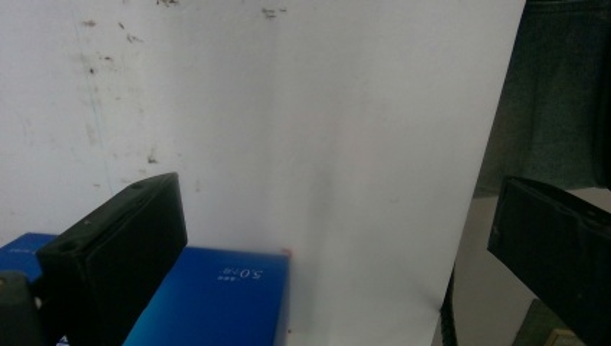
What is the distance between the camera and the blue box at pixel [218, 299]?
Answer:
9 in
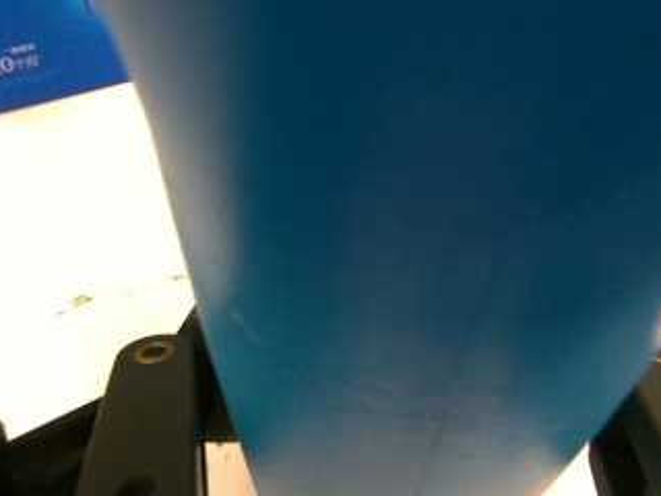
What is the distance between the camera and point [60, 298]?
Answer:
8 in
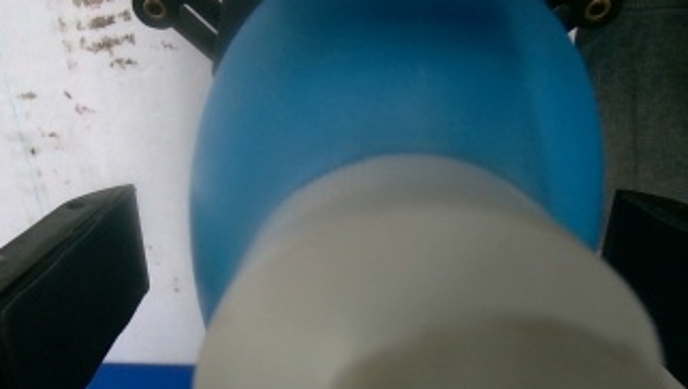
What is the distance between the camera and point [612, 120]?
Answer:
16 in
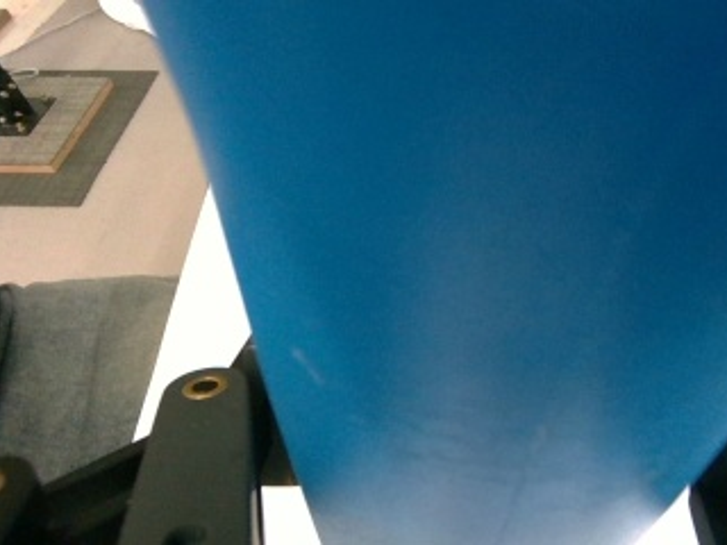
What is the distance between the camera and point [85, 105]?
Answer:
57 in
